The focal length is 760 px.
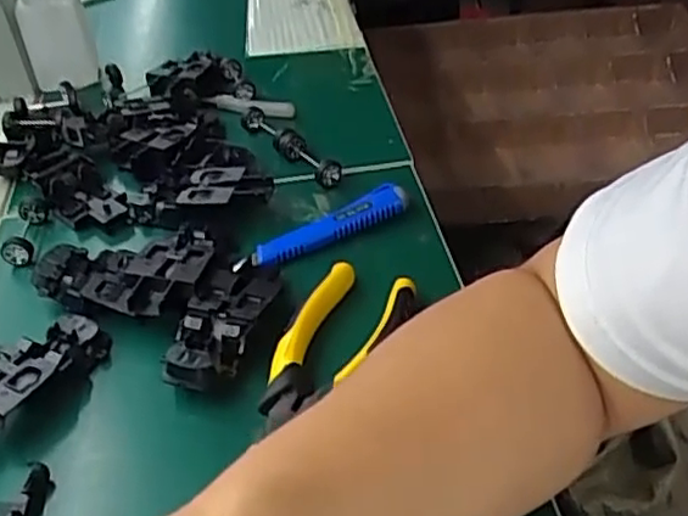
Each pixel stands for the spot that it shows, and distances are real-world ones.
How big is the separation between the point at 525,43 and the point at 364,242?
2.696ft

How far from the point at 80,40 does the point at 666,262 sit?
521 millimetres

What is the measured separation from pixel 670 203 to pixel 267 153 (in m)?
0.331

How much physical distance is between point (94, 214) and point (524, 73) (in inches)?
30.14

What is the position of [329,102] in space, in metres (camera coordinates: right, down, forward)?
(-0.013, -0.135, 0.658)

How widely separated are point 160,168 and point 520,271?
28.8 cm

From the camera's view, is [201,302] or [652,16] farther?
[652,16]

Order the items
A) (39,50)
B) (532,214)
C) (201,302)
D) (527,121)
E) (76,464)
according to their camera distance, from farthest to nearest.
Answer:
(527,121)
(532,214)
(39,50)
(201,302)
(76,464)

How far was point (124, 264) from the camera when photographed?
0.449m

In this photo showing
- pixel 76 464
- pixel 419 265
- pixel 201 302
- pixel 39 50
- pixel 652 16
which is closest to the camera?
pixel 76 464

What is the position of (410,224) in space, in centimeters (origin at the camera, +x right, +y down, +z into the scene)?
(4.3, -2.2, 49.5)

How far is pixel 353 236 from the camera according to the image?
1.596ft

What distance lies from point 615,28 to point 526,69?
0.172 metres

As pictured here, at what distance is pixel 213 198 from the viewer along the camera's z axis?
49.6 cm

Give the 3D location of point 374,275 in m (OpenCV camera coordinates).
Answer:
(0.018, 0.011, 0.462)

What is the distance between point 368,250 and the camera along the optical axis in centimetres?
47.6

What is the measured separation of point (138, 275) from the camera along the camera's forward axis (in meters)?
0.433

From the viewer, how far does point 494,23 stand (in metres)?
1.148

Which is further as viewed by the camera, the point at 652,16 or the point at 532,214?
the point at 652,16

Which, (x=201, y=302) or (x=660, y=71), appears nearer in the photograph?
(x=201, y=302)

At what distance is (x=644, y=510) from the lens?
26.14 inches

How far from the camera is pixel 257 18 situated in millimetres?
704

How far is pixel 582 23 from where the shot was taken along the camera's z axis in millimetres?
1125
